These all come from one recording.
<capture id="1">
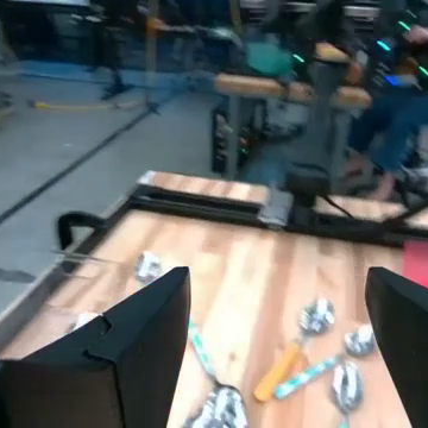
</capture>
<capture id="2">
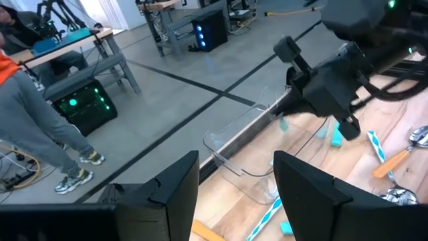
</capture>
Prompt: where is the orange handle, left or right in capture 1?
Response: right

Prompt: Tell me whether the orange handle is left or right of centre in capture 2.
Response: right

